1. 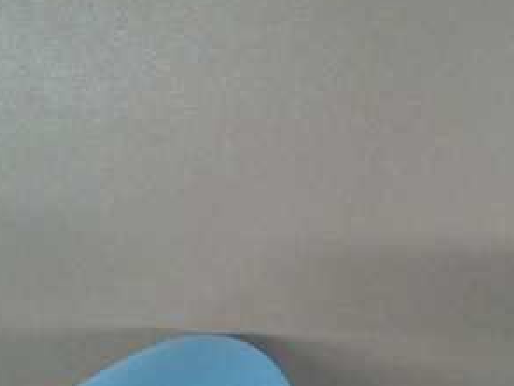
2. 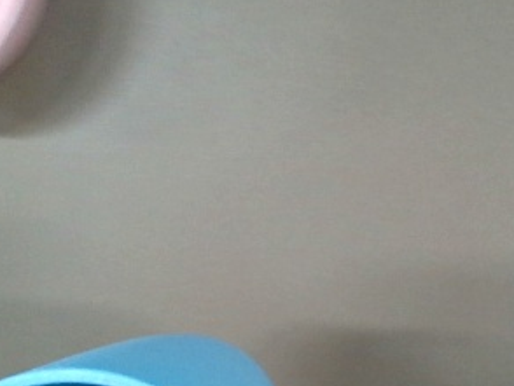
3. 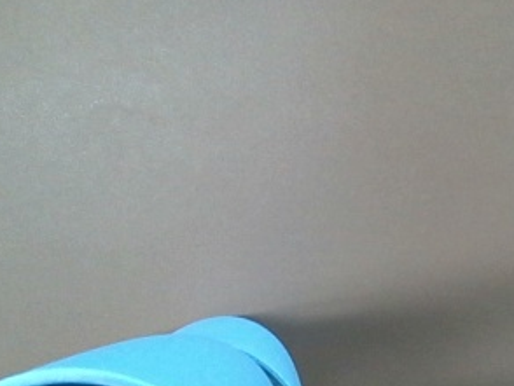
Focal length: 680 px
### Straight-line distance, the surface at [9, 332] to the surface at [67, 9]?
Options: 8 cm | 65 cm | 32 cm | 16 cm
16 cm

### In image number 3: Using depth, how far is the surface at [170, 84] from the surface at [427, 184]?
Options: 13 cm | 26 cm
13 cm

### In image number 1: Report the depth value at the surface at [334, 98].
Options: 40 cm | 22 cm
22 cm

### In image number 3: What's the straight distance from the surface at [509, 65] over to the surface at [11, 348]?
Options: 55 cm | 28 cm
28 cm

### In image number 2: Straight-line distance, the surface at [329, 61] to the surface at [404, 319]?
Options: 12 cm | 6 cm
12 cm

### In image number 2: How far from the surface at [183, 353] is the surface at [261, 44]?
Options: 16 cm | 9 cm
16 cm

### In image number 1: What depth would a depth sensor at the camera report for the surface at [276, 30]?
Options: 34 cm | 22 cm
22 cm

